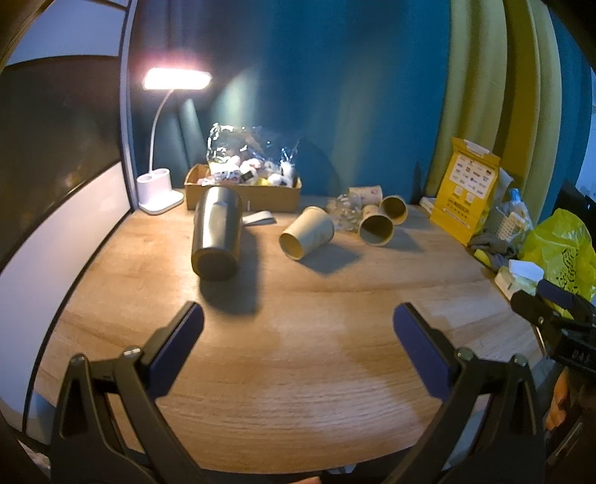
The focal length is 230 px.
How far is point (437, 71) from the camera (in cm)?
41.3
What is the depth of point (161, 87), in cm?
29.5
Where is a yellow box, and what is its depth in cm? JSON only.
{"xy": [462, 205], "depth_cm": 47.6}
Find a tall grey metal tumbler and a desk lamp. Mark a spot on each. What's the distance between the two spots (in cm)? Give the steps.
Tall grey metal tumbler: pixel (218, 216), depth ≈ 32.5 cm
Desk lamp: pixel (158, 197), depth ≈ 45.9 cm
Gap across the image ≈ 21.8 cm
Depth gap = 45.9 - 32.5 = 13.4 cm
Total distance = √(gap across the image² + depth gap²) = √(21.8² + 13.4²) = 25.6 cm
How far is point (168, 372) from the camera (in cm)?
6.9
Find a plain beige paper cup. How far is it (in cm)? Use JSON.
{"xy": [394, 205], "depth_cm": 53.6}
